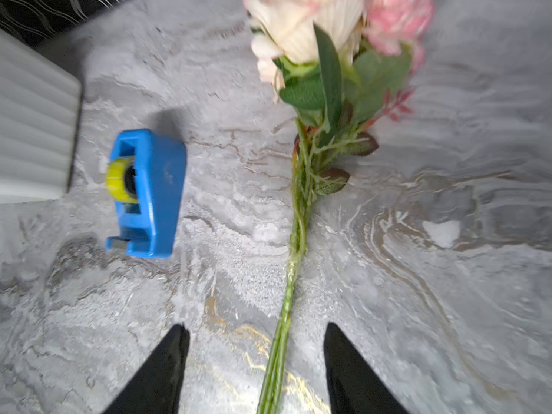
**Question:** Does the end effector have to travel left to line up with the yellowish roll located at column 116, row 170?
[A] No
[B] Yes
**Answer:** [B]

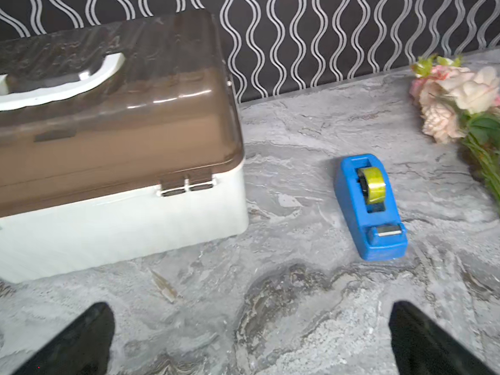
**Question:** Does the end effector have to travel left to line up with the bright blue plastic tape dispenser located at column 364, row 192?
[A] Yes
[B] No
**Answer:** [B]

